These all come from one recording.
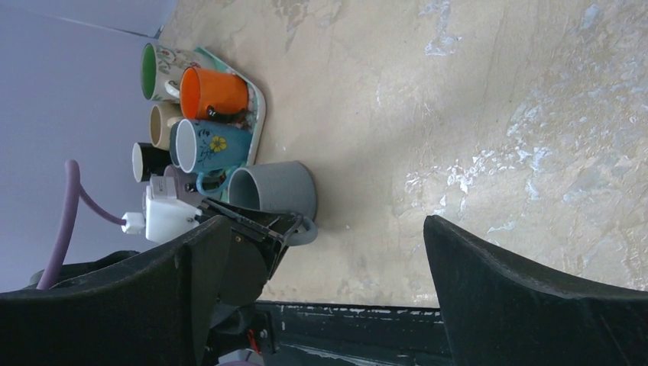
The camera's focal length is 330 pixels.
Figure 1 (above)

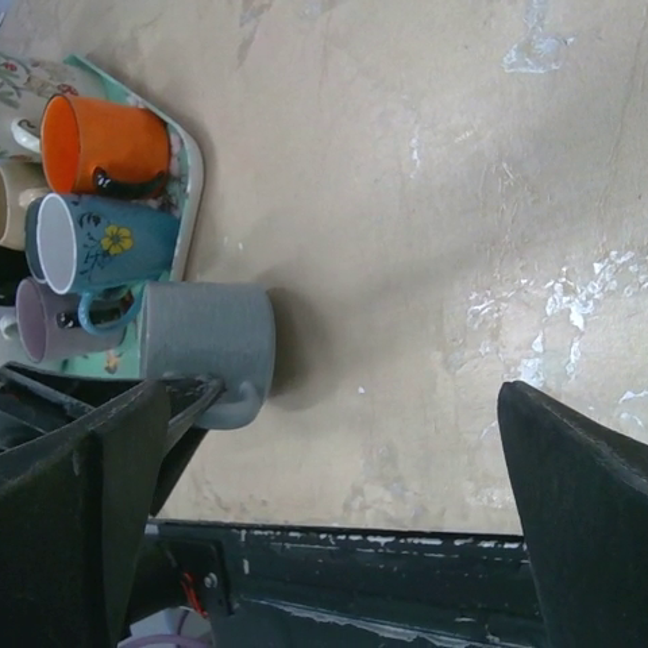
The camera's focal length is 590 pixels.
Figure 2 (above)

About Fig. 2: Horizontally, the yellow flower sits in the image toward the left.
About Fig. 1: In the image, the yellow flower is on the left.
